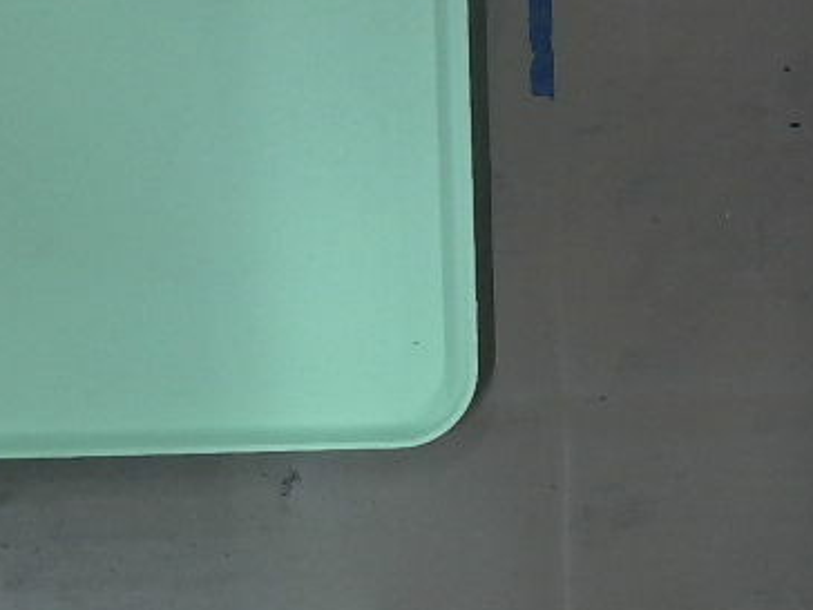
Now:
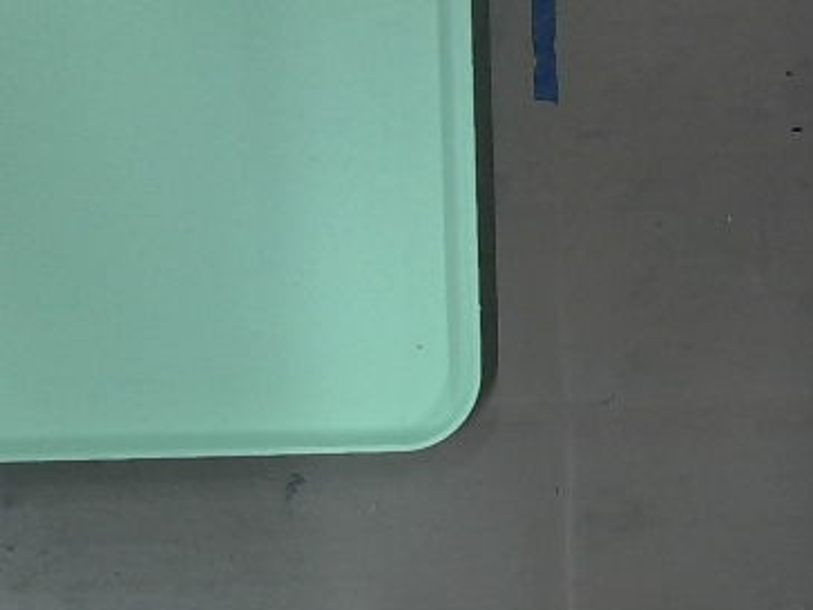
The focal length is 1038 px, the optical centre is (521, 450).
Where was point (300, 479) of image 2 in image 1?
[296, 476]
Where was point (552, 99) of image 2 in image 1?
[549, 94]
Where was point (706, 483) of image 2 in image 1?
[704, 480]
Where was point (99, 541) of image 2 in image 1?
[94, 539]
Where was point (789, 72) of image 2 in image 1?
[787, 67]
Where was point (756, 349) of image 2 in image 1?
[753, 346]
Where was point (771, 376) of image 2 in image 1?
[769, 372]
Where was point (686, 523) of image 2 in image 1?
[684, 520]
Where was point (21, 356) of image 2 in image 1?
[16, 353]
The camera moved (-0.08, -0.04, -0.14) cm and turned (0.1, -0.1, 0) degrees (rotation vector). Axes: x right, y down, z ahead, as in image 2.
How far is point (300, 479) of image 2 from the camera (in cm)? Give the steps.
Same point in image 1: (296, 476)
Lens distortion: small
With the camera's turn undone = (296, 476) rotated by (-0.1, 0.1, 0) degrees = (298, 478)
Disparity in x = 298 - 300 = -2 px, too small to triangulate
Depth by eye: about 45.6 cm
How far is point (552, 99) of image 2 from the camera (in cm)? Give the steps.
Same point in image 1: (549, 94)
Lens distortion: small
With the camera's turn undone = (549, 94) rotated by (-0.1, 0.1, 0) degrees = (551, 96)
Disparity in y = 96 - 99 = -3 px, too small to triangulate
Depth by eye: about 44.7 cm
